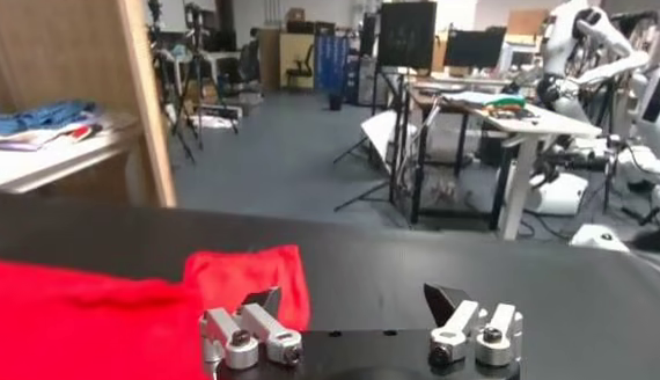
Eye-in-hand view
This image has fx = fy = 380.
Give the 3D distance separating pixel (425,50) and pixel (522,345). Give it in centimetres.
179.9 cm or so.
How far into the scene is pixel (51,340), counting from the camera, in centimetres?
It's roughly 36.1 cm from the lens.
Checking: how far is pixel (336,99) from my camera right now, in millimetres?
I'd estimate 5789 mm.
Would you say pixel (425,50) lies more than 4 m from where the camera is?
No.
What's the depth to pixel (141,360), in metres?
It's about 0.339 m away.
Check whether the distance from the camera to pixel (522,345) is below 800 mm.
Yes.
